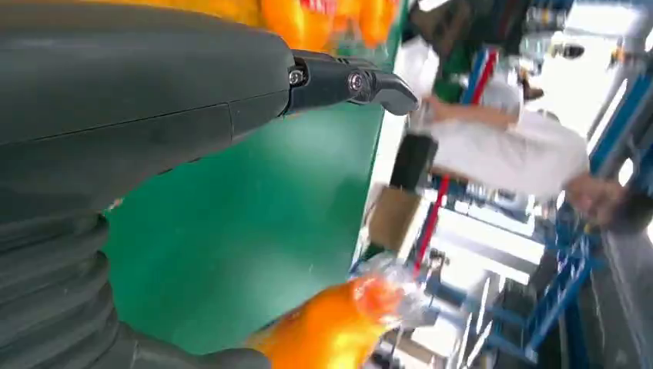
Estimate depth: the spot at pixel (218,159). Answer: Around 39.4 cm.
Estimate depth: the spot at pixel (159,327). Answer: Around 39.4 cm.
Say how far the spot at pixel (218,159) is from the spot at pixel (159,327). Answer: Just about 21.6 cm.
